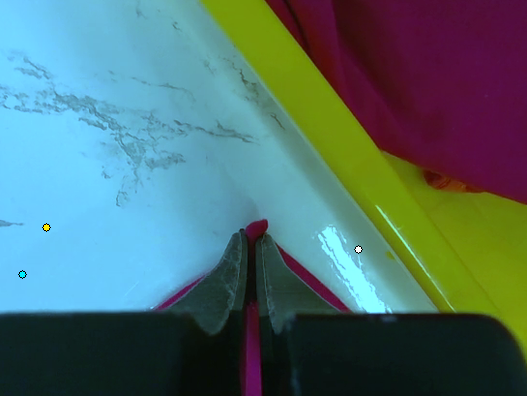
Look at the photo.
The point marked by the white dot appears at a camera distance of 16 centimeters.
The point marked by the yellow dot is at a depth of 15 centimeters.
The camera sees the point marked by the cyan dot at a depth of 15 centimeters.
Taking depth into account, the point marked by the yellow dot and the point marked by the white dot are 13 centimeters apart.
